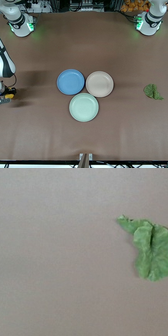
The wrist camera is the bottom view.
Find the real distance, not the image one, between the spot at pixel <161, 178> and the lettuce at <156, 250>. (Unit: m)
Roughly 0.136m
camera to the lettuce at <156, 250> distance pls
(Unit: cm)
Roughly 55.8cm
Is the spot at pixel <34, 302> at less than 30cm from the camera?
No
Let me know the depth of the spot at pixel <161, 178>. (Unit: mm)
Roughly 539mm
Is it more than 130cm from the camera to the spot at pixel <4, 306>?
No
